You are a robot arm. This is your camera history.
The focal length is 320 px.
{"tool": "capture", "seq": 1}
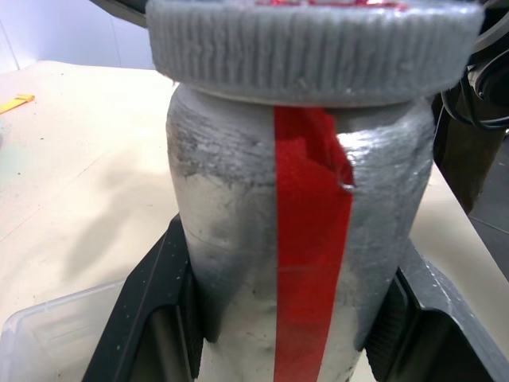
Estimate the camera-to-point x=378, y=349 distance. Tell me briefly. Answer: 6.8 centimeters, roughly.
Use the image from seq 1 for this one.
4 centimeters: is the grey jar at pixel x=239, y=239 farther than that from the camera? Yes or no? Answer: yes
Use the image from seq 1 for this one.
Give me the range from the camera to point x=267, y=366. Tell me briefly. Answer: 6.6 centimeters, roughly.
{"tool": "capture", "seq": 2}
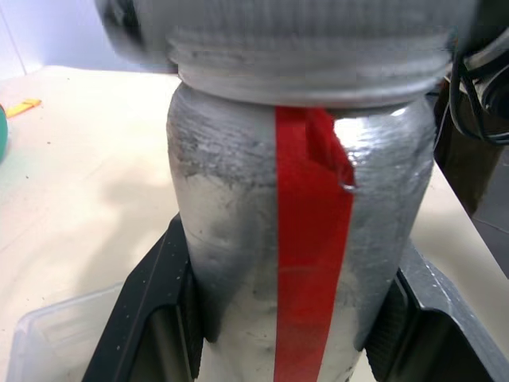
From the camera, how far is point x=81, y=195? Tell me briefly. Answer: Approximately 31.7 centimeters.
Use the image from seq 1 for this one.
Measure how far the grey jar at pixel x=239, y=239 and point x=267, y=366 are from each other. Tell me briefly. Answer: That's roughly 3.1 centimeters.
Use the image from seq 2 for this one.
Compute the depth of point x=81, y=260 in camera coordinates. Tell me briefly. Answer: Maybe 24.6 centimeters.
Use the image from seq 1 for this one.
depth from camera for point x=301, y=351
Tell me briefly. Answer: It's about 6.3 centimeters away.
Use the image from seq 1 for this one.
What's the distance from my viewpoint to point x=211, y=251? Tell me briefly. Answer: Maybe 5.7 centimeters.
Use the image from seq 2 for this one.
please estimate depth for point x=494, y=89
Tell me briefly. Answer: 23.5 centimeters from the camera.
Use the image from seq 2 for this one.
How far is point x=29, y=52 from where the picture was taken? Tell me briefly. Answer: Roughly 63.2 centimeters.
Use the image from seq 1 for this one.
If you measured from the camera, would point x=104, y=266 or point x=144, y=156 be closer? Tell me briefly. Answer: That would be point x=104, y=266.
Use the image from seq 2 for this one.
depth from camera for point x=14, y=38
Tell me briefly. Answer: Its depth is about 60.1 centimeters.
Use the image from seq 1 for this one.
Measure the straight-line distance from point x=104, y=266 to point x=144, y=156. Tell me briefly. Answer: ~16.7 centimeters
